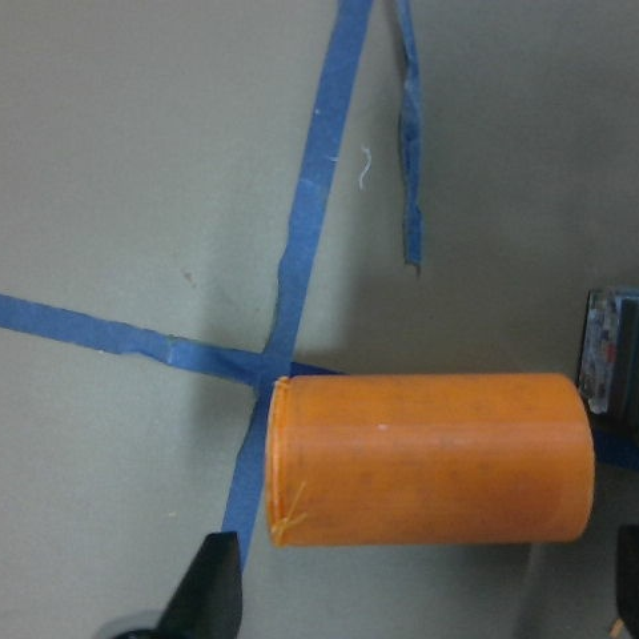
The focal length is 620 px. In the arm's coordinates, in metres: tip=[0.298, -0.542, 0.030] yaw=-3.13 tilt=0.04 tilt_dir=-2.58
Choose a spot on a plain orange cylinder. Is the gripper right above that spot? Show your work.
Plain orange cylinder: pixel (431, 461)
Spot straight below the gripper: (422, 543)
Error right in the picture ≈ 0.002 m
Error up in the picture ≈ 0.024 m
Picture right, in the arm's axes = (cos(yaw), sin(yaw)) = (cos(-3.13), sin(-3.13)) = (-1.000, -0.012)
Picture up, in the arm's axes = (-sin(yaw), cos(yaw)) = (0.012, -1.000)
Move = error right × picture right + error up × picture up = 0.002 × (-1.000, -0.012) + 0.024 × (0.012, -1.000) = (-0.002, -0.024) m
Goal = tip + move = (0.298, -0.542) + (-0.002, -0.024) = (0.296, -0.566) m
Length of the move = √((-0.002)² + (-0.024)²) = 0.024 m
Lined up (within 0.02 m)? 0.024 ≥ 0.02, so no
